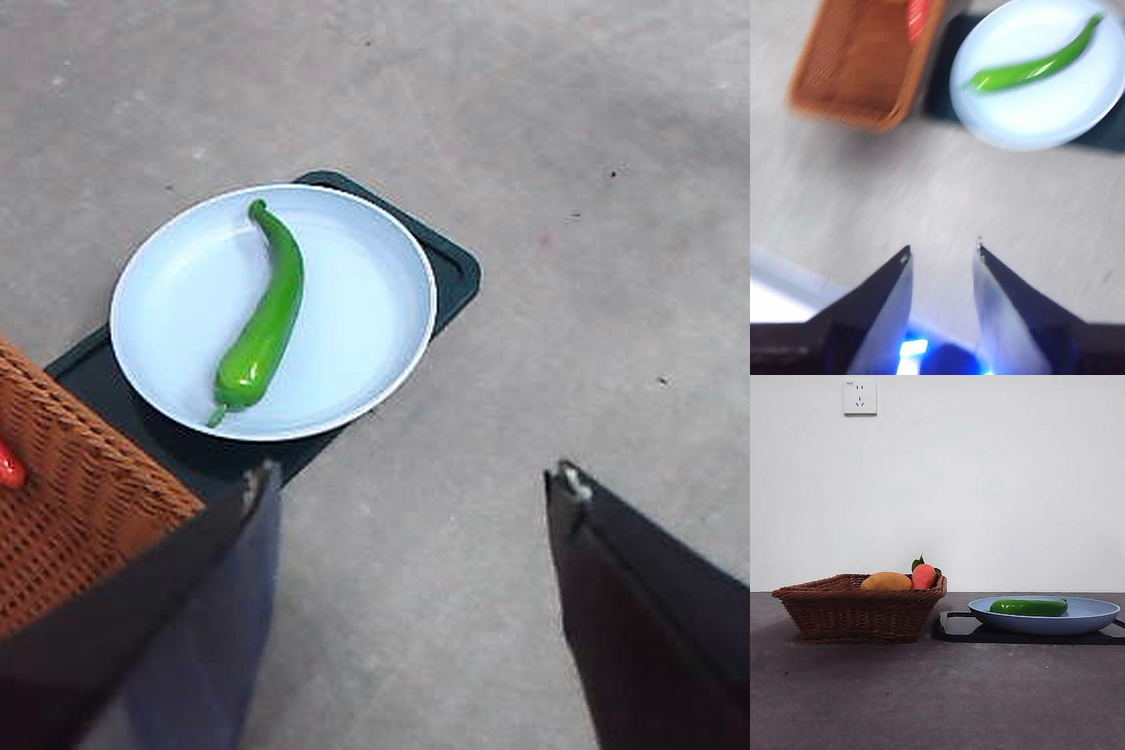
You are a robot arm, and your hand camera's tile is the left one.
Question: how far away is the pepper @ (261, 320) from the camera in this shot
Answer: Roughly 569 mm.

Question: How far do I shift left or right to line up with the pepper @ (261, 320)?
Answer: From here, 97 mm to the left.

